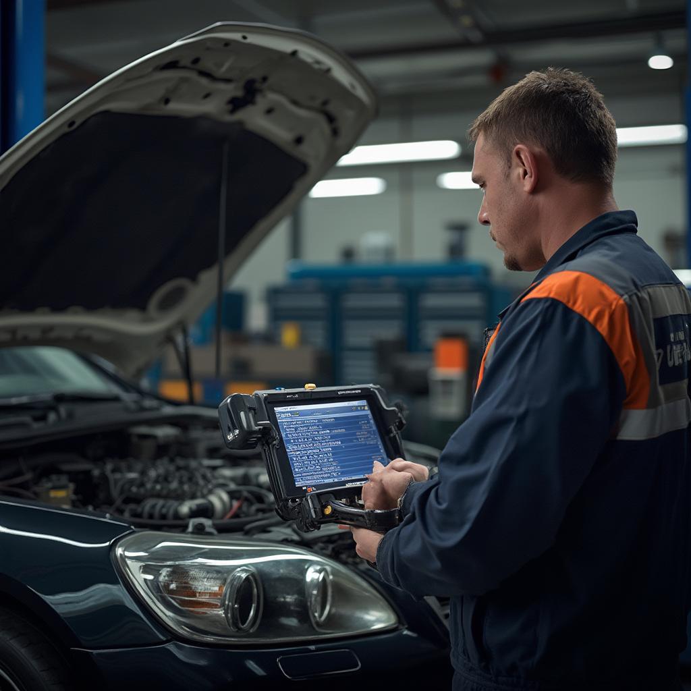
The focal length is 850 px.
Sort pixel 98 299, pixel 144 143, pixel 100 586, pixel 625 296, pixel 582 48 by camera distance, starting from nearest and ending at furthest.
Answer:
pixel 625 296, pixel 100 586, pixel 144 143, pixel 98 299, pixel 582 48

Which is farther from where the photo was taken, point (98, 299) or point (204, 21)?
point (204, 21)

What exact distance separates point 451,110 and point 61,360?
1037cm

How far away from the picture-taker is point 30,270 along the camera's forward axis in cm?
248

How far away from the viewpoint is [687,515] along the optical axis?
1.17 metres

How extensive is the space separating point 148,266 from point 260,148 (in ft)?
1.78

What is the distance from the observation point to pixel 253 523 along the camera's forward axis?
6.29 feet

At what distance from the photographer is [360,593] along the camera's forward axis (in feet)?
5.66

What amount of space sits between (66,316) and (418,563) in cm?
195

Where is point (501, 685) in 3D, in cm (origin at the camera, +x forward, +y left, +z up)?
(110, -20, -44)

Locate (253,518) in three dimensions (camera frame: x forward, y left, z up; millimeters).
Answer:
(1967, 214, -402)

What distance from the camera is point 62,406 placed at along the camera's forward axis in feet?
8.25

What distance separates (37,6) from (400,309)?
17.0ft

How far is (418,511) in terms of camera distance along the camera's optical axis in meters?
1.10

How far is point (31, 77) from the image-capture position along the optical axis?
293 centimetres

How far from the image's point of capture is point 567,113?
1.13 metres

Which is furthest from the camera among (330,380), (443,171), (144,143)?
(443,171)

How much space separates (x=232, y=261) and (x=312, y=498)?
1.74 m

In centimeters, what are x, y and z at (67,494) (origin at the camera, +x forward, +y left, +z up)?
(213, 70, -37)

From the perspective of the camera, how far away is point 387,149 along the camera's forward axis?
36.7ft

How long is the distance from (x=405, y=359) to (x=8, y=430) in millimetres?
4716

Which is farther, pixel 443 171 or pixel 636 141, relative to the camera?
pixel 443 171

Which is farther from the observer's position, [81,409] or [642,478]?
[81,409]
